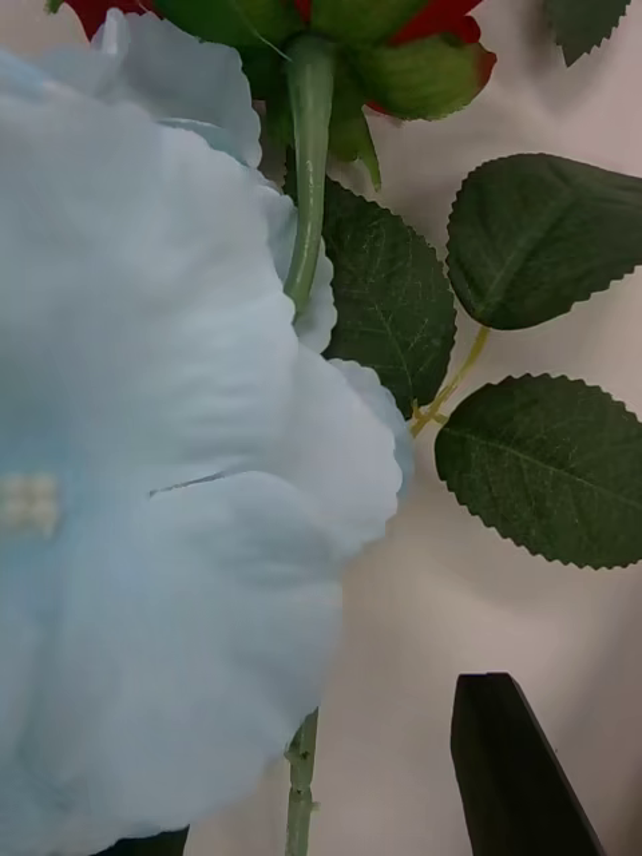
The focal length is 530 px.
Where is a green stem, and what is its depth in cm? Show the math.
Pixel: (310, 70)
Opposite edges: (308, 297), (311, 35)
Size in the image = √((311 - 308)² + (297 - 35)²) = 262 px
Real size ≈ 4.4 cm
Depth = focal length · real size / size in the image = 530 · 4.4 / 262 = 8.9 cm
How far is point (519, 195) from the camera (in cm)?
11.2
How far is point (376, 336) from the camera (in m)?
0.102
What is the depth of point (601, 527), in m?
0.098
